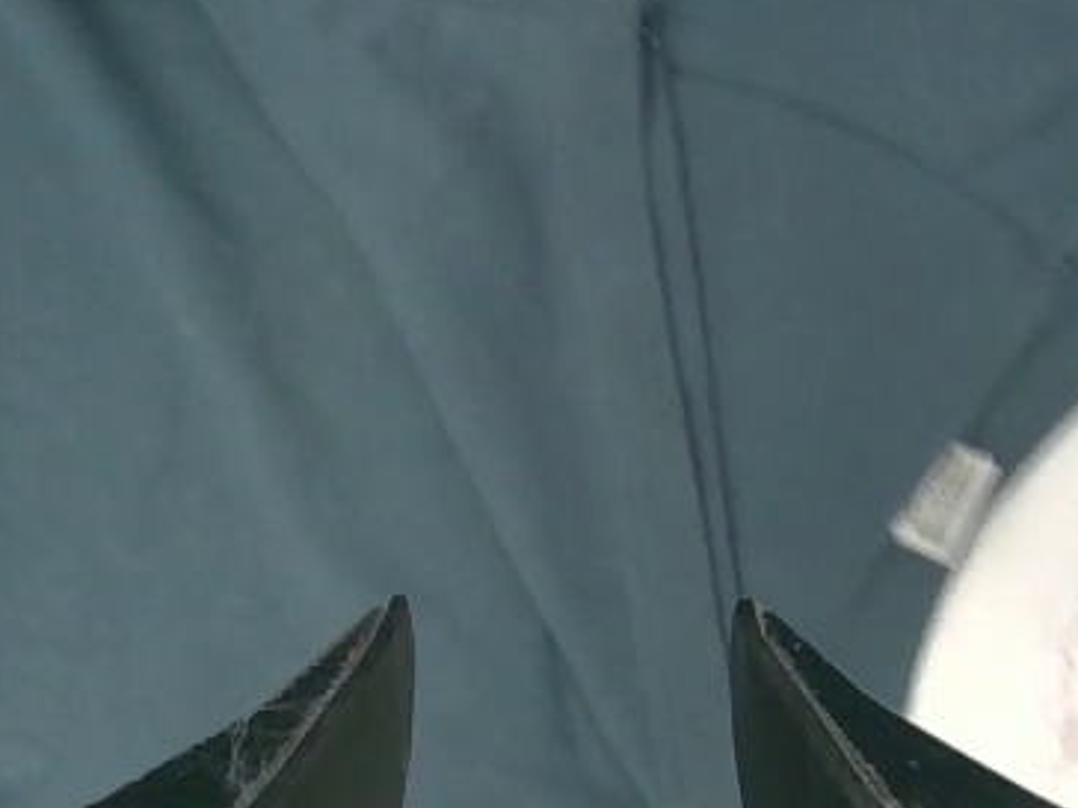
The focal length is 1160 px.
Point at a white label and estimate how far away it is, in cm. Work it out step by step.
Pixel: (940, 519)
Edges: (922, 552), (973, 449)
Span in the image = √((973 − 922)² + (552 − 449)²) = 115 px
Real span ≈ 2.7 cm
Depth = focal length × real span ÷ span in the image = 1160 × 2.7 ÷ 115 = 27.2 cm
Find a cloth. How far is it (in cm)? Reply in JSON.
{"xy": [229, 208], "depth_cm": 27.9}
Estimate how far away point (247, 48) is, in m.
0.272
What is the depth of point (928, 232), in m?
0.267
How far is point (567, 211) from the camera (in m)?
0.273
